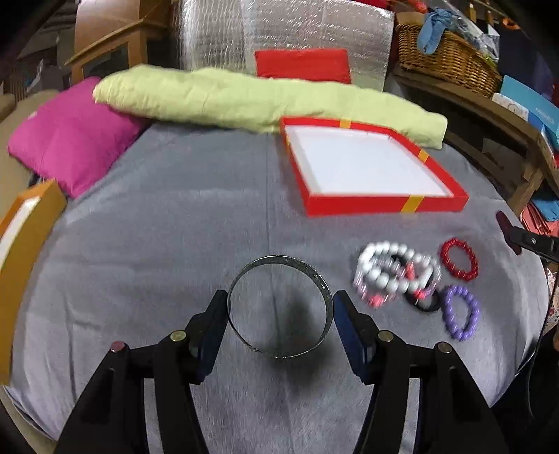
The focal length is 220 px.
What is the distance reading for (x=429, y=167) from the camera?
30.9 centimetres

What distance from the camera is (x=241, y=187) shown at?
25.8 cm

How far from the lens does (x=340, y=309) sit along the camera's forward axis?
101 millimetres

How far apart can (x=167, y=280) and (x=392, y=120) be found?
54.5 centimetres

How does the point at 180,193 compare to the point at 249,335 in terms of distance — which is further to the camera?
the point at 180,193

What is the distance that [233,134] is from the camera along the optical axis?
38.4 centimetres

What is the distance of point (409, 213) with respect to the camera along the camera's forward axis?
0.772ft

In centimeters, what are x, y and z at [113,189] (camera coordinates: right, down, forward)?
(-25.6, -7.8, 25.2)

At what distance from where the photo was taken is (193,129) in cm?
40.1

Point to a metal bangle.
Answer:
[280, 309]

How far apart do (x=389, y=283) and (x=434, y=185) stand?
0.840 ft

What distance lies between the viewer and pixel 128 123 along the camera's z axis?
337mm

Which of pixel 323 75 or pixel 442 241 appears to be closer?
pixel 442 241

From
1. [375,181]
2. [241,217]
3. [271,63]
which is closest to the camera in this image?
[241,217]

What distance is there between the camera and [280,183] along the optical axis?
269 millimetres

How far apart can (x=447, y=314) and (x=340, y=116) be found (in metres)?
0.43

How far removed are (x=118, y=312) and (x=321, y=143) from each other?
38.1cm

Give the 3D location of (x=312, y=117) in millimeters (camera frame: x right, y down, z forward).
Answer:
(68, -248, 382)

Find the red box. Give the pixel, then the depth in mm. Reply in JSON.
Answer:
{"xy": [384, 204], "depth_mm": 222}
